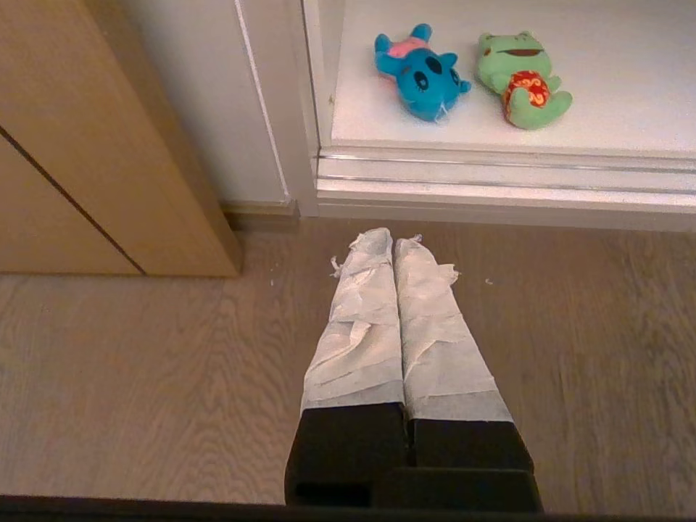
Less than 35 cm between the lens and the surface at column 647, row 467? No
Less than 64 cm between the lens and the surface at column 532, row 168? No
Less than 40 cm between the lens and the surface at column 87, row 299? No
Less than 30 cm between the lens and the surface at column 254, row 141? No
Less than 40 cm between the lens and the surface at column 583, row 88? No
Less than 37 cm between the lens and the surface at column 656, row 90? No
